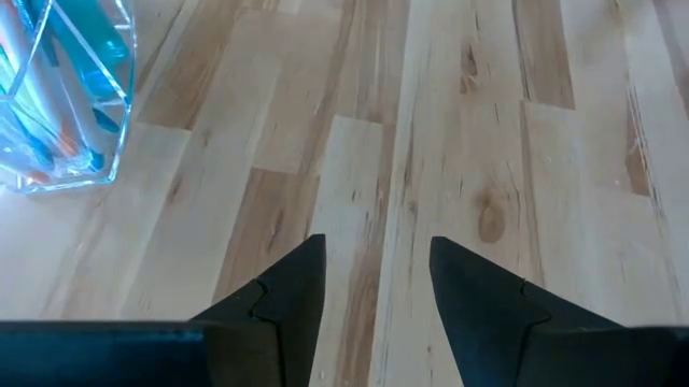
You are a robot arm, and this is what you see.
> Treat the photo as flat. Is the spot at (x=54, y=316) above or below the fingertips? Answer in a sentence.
The spot at (x=54, y=316) appears below the fingertips in the photo.
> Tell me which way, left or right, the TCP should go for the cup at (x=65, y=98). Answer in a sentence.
Relative to the end effector, the cup at (x=65, y=98) falls on the left.
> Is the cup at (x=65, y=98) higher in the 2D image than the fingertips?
Yes.
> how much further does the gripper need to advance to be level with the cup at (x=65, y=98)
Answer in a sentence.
Projected onto the approach axis, the distance from the fingertips to the cup at (x=65, y=98) comes to 8.9 cm.
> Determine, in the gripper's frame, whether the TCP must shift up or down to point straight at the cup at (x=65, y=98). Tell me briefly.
It's up.
